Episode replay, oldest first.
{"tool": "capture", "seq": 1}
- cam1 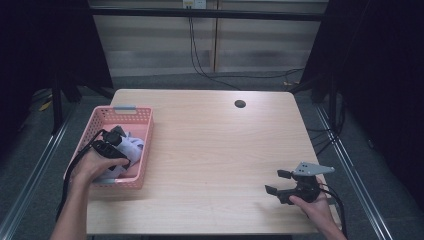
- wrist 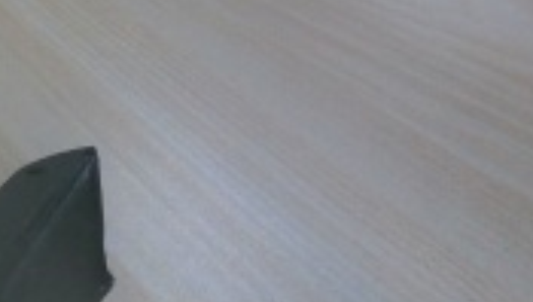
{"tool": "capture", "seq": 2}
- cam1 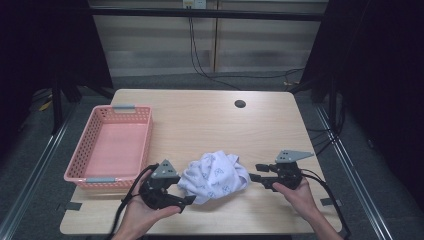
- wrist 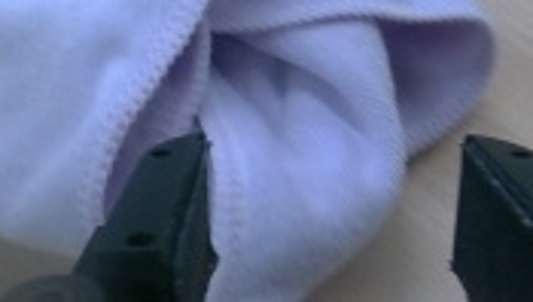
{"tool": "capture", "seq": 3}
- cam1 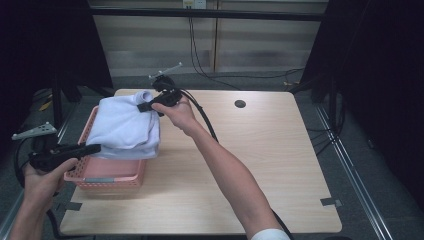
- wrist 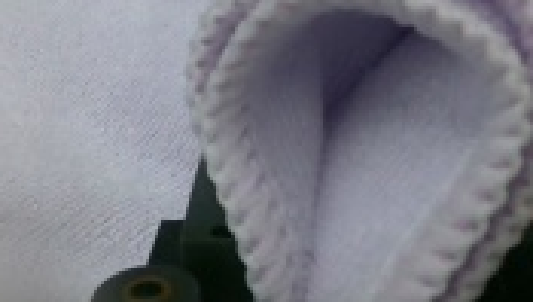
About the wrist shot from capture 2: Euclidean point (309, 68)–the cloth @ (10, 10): 6.8 centimetres
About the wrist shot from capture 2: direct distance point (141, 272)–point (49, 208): 5.8 centimetres
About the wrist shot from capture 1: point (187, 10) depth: 22.7 centimetres
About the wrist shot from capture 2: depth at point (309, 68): 15.4 centimetres
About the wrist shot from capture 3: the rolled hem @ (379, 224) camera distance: 7.7 centimetres
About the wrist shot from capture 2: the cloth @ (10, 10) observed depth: 14.6 centimetres
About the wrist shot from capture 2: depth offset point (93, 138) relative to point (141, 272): 4.5 centimetres
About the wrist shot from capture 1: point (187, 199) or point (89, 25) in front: point (187, 199)
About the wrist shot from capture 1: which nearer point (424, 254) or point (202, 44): point (424, 254)
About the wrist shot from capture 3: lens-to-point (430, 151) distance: 7.6 centimetres
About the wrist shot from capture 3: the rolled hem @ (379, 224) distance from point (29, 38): 13.4 centimetres
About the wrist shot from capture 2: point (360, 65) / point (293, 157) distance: 2.6 centimetres
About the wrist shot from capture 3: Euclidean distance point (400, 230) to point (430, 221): 0.4 centimetres
